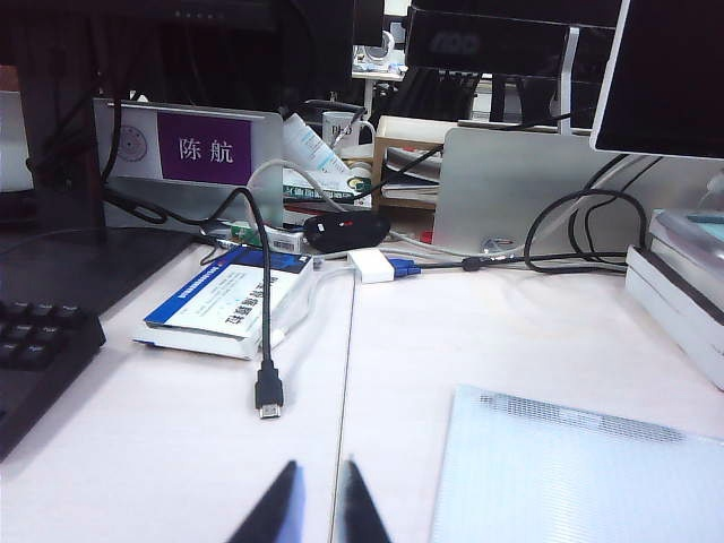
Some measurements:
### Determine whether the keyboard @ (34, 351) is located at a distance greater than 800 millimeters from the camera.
no

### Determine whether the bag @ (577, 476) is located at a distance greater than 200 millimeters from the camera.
yes

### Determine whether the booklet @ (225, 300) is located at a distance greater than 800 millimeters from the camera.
no

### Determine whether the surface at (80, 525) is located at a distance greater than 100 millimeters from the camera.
yes

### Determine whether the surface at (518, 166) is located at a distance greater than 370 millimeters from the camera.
yes

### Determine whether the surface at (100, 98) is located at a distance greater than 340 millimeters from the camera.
yes

